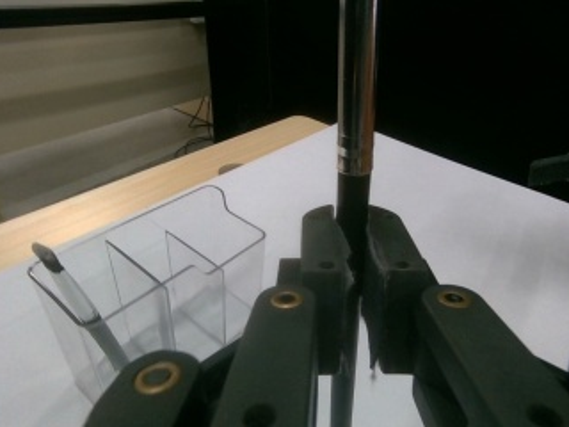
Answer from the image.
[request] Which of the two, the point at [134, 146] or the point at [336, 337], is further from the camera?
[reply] point at [134, 146]
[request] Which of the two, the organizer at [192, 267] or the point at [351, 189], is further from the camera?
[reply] organizer at [192, 267]
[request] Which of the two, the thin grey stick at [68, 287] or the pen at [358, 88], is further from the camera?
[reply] thin grey stick
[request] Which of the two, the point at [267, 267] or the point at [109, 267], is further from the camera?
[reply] point at [267, 267]
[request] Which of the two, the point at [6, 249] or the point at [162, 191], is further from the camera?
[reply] point at [162, 191]
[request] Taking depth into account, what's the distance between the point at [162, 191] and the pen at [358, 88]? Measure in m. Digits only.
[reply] 0.452
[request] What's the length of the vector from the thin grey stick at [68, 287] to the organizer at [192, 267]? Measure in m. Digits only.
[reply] 0.067
